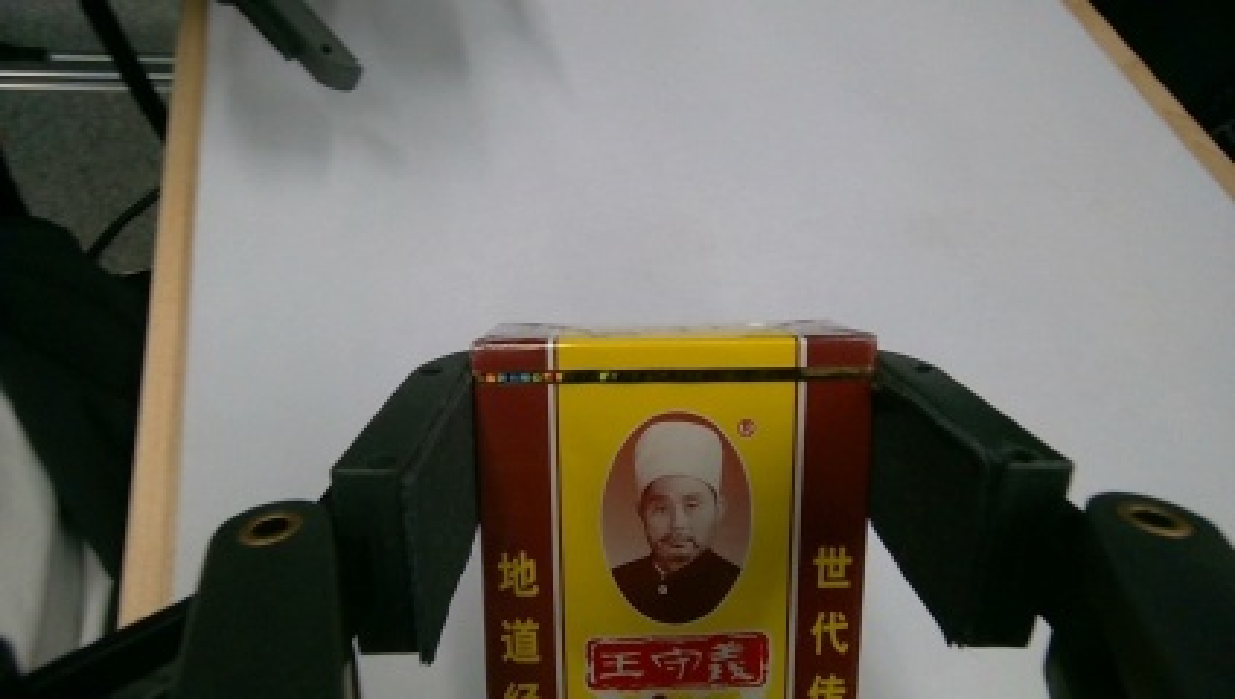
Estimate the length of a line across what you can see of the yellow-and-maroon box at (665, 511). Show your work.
Actual span ≈ 5.4 cm
Opposite edges: (482, 511), (866, 511)
Apparent span = 866 - 482 = 384 px
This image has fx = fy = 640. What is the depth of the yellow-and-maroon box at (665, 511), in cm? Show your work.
Distance from the camera = focal length * actual span / apparent span = 640 * 5.4 / 384 = 9.0 cm
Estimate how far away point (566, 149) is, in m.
0.264
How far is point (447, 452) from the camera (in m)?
0.075
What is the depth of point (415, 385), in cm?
8.4
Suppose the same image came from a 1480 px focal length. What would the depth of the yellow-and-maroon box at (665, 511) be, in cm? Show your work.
Distance from the camera = focal length * actual span / apparent span = 1480 * 5.4 / 384 = 20.8 cm
